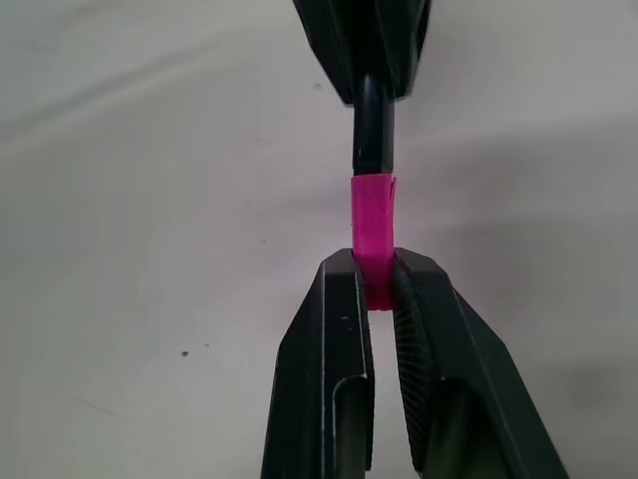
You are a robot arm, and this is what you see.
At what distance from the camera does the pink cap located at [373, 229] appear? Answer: Looks like 9.3 cm.
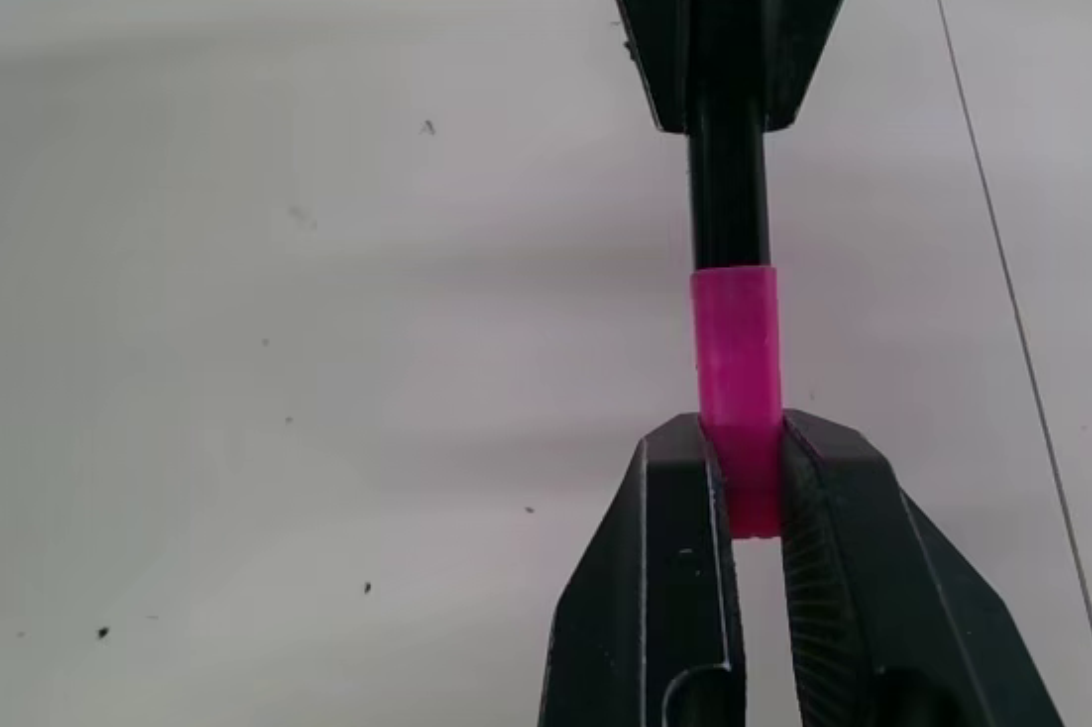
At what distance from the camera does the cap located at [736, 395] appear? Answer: Looks like 9.3 cm.
